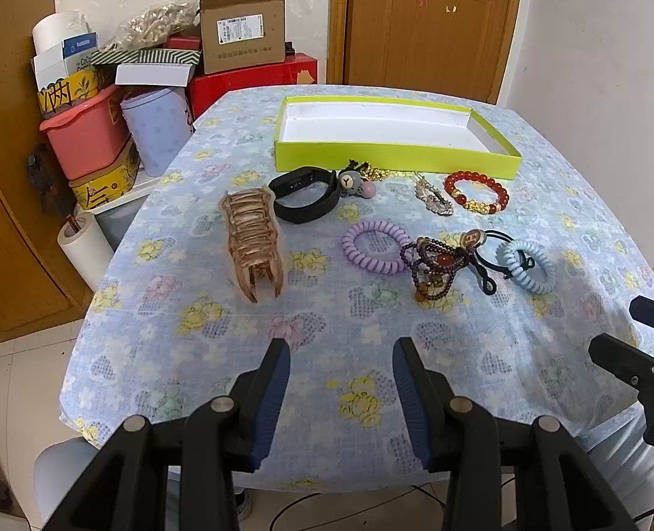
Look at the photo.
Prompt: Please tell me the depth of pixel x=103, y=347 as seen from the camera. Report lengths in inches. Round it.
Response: 6 inches.

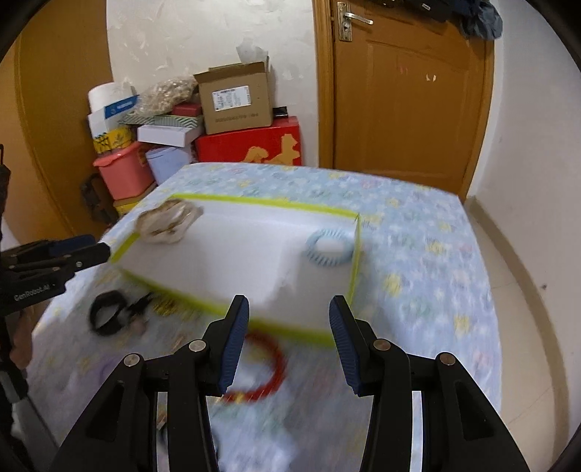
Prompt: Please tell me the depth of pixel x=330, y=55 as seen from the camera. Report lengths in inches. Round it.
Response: 26 inches.

